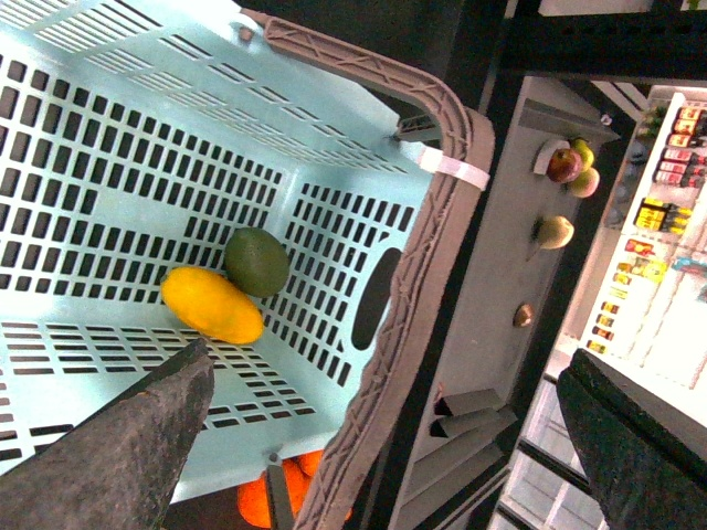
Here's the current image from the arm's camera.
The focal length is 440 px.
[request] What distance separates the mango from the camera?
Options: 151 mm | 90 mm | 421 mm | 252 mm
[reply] 421 mm
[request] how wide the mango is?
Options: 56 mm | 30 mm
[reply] 56 mm
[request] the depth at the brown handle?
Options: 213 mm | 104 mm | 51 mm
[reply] 213 mm
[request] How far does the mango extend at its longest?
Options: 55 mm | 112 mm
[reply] 112 mm
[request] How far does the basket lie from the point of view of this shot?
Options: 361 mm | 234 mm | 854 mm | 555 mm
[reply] 361 mm
